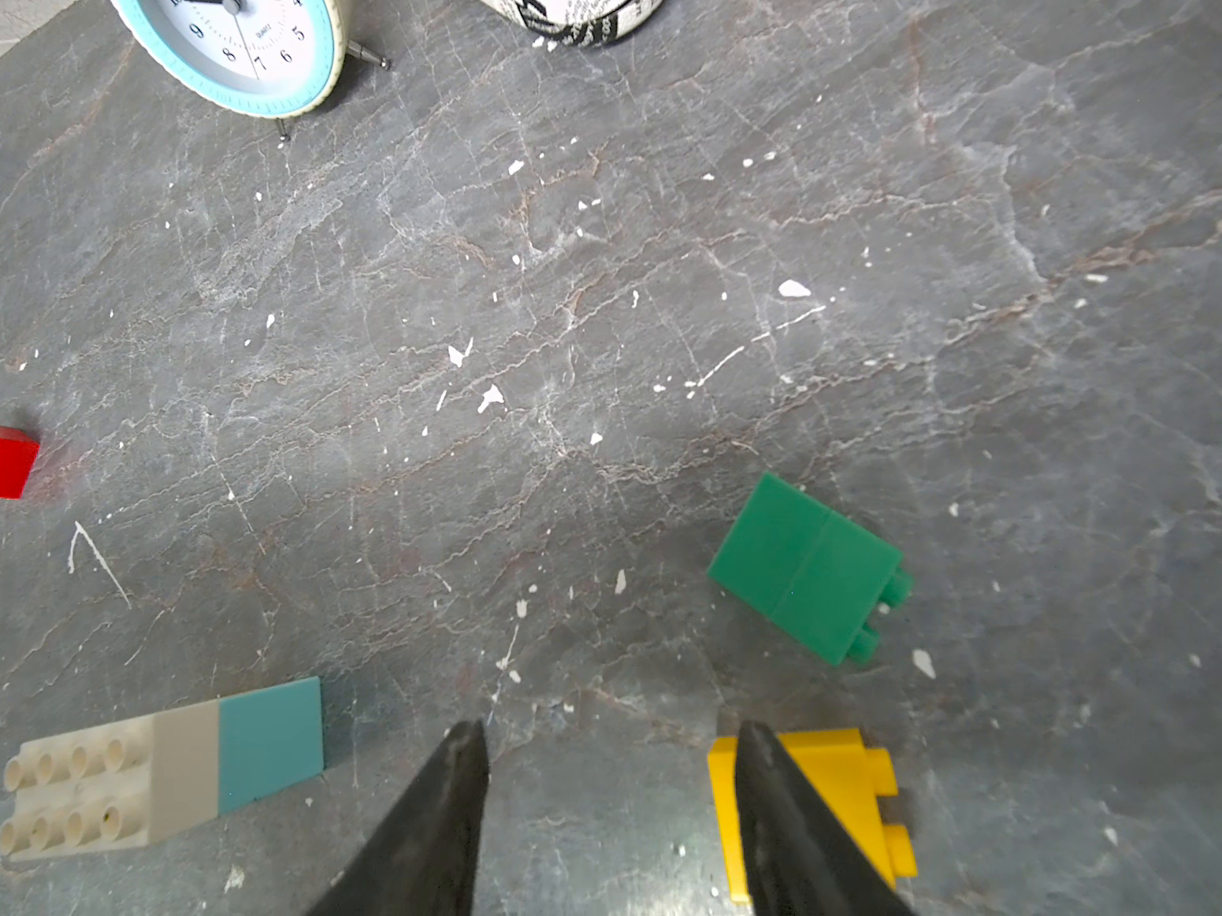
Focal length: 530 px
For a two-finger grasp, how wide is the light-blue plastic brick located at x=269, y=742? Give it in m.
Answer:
Close to 0.035m.
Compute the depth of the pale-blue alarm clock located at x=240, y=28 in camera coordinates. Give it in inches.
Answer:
8.8in or so.
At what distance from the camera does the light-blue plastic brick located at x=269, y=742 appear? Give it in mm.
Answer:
182mm, roughly.
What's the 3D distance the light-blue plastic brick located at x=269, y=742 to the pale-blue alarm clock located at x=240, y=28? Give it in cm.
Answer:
Close to 26.4cm.
